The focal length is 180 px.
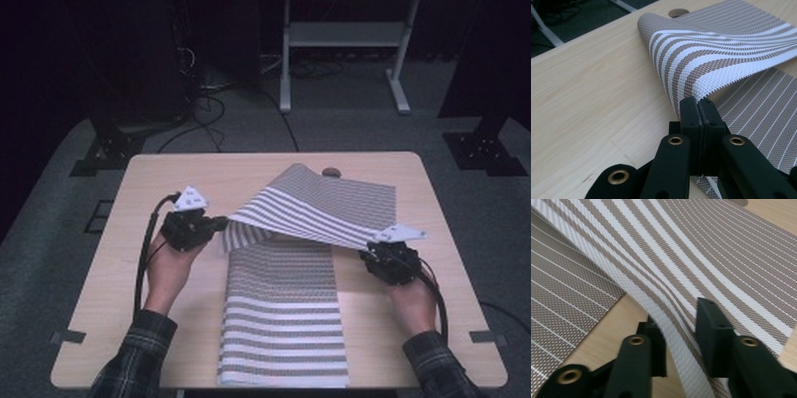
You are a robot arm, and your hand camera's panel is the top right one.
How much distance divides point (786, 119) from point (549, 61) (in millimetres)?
388

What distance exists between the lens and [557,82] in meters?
0.298

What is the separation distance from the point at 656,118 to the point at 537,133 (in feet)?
0.498

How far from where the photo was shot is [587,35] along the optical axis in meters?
0.377

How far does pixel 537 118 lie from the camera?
257mm

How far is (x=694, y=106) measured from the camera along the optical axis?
107 millimetres

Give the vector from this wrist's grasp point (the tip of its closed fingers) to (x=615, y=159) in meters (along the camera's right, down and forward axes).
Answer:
(-0.074, 0.061, 0.098)

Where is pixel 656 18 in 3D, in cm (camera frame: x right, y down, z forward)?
(-1.3, -14.3, 32.1)

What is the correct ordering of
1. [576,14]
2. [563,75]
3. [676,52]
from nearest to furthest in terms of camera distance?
[676,52], [563,75], [576,14]

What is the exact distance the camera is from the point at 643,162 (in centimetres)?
20.4

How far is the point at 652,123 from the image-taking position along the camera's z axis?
9.26 inches

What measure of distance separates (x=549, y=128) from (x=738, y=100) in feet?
0.831

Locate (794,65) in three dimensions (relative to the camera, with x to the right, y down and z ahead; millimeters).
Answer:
(218, -57, 281)

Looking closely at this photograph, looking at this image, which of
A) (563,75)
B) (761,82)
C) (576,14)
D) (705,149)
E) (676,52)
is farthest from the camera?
(576,14)

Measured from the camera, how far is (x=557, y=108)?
26.5cm

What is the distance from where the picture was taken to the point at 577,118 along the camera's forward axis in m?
0.251

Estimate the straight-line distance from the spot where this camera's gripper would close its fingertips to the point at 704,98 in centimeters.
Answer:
1.7

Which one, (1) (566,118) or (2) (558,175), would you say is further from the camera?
(1) (566,118)

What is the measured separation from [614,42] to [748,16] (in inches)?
11.48

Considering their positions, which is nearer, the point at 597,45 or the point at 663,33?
the point at 663,33

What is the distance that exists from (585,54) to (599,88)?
97 mm

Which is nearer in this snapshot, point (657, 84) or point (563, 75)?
point (657, 84)

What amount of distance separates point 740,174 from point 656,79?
23.8 cm

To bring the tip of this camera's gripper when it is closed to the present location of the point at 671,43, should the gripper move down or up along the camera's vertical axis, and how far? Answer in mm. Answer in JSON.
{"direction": "up", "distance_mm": 78}

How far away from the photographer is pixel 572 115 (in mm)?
255

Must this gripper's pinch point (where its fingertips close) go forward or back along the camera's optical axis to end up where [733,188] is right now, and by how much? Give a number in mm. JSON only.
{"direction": "back", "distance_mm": 45}

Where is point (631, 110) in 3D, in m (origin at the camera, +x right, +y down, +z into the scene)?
(-0.044, 0.015, 0.251)
